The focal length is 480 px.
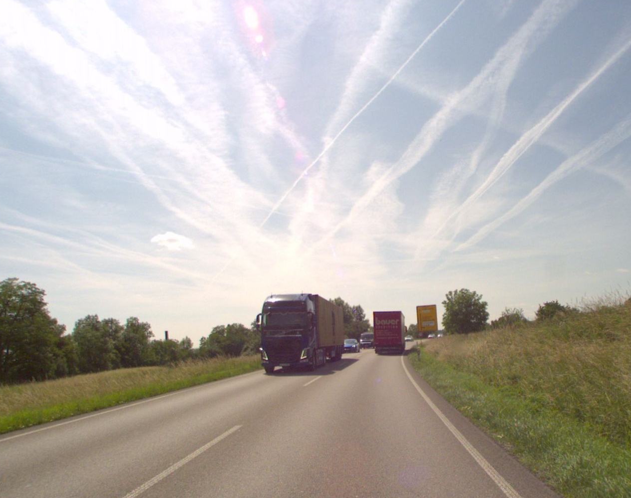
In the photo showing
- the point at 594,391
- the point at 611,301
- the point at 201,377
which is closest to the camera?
the point at 594,391

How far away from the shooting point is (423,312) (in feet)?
197

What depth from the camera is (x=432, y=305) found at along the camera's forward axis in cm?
5997

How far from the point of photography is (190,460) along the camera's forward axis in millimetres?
5972

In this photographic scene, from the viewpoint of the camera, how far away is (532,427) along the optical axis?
21.7ft

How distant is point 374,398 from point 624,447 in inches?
262

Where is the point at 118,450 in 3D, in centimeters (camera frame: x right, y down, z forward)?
(-280, 287, 686)

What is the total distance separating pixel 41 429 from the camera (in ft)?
30.0

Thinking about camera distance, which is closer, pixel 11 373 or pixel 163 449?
pixel 163 449

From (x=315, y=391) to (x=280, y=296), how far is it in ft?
38.4

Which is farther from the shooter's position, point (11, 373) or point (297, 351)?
point (11, 373)

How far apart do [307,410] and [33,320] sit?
249 ft

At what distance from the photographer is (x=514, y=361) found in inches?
555

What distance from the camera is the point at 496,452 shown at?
18.8 ft

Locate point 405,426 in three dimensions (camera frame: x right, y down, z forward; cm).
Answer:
(158, 302, 791)

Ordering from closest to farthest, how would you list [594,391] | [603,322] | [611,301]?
[594,391] → [611,301] → [603,322]

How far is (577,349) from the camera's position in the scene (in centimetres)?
1098

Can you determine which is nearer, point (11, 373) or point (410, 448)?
point (410, 448)

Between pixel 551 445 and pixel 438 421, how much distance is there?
109 inches

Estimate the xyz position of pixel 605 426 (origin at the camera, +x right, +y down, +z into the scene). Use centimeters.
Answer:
(457, 271, 684)

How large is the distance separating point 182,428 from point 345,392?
5941mm

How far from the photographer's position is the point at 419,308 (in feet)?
198

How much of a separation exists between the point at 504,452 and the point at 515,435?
88 centimetres
